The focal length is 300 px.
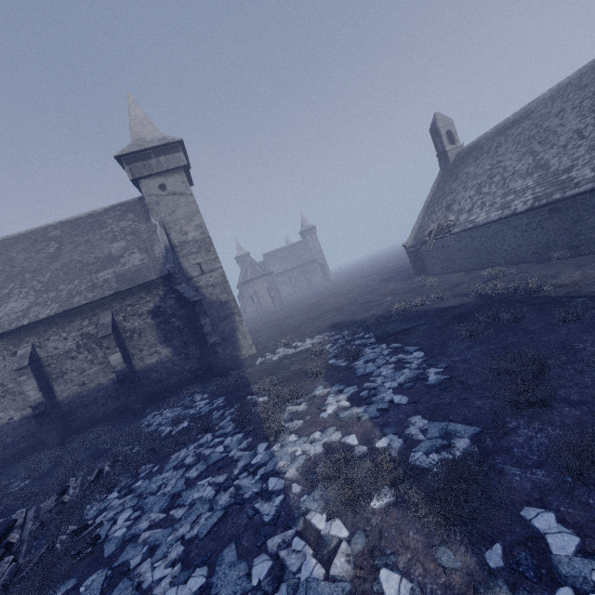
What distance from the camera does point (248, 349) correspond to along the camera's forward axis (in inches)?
836

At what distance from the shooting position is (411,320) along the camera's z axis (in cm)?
1438

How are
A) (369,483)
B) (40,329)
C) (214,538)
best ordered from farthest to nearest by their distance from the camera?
(40,329), (214,538), (369,483)

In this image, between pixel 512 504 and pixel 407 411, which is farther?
pixel 407 411

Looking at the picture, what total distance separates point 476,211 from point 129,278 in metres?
22.4

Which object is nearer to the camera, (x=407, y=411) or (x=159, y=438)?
(x=407, y=411)

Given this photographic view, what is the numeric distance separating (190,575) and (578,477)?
5952 millimetres

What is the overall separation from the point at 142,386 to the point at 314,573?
652 inches

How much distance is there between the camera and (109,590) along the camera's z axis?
519 centimetres

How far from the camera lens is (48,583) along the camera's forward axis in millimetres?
5520

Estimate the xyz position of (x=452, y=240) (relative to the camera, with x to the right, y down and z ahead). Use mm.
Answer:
(11398, -4210, 21906)

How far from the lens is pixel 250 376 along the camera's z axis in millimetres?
15625

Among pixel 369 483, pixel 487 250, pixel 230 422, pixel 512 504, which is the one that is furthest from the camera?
pixel 487 250

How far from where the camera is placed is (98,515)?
7.70m

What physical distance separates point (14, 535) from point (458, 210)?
26742mm

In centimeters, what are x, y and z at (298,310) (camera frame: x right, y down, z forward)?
(18, 169, 3738)

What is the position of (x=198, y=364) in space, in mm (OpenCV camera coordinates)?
(-6063, 4128, 18219)

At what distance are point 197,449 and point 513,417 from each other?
8456 millimetres

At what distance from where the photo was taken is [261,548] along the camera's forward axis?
484cm

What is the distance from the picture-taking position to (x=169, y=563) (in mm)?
5168

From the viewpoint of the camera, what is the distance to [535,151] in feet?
56.3

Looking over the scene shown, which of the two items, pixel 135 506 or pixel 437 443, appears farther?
pixel 135 506

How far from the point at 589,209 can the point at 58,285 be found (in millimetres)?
27913
